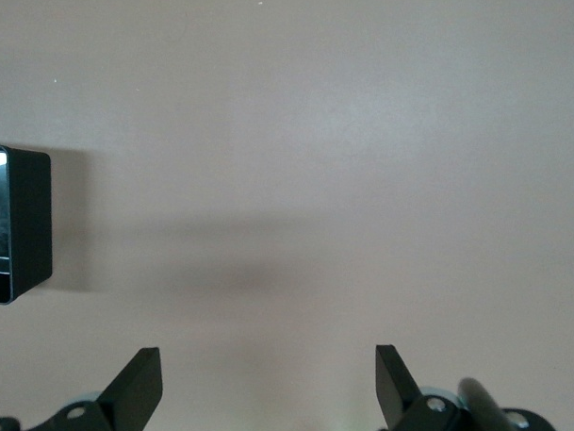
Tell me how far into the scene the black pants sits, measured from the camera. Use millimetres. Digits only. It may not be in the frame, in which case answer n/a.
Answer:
n/a
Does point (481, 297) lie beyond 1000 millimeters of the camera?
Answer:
no
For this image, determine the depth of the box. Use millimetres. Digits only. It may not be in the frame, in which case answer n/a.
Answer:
552
